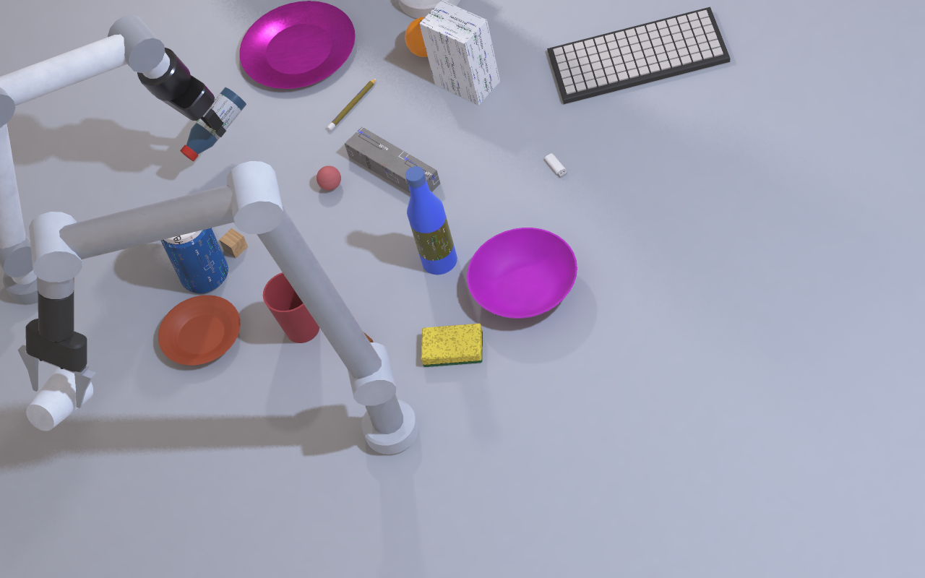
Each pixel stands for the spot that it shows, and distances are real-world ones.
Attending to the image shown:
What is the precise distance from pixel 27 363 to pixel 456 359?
687 millimetres

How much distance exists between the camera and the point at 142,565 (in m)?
2.850

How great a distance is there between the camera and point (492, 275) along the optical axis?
305.1 cm

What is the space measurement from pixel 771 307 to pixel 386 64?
88.3 centimetres

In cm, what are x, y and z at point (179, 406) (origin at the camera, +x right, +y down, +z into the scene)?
(-46.0, 19.1, 301.2)

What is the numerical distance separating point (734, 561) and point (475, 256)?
67.8 cm

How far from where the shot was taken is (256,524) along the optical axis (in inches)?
112.57

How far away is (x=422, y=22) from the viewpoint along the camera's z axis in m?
3.205

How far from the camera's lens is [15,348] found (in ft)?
10.290

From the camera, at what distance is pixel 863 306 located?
2.912 m

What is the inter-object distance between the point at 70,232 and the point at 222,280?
679mm

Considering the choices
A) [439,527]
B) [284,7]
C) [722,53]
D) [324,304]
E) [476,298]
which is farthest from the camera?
[284,7]

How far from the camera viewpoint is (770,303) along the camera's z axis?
294.3cm

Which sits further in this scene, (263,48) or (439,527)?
(263,48)

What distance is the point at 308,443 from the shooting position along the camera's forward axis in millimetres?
2930

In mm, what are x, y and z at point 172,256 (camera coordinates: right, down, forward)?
(-479, -54, 3060)

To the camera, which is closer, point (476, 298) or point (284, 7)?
point (476, 298)
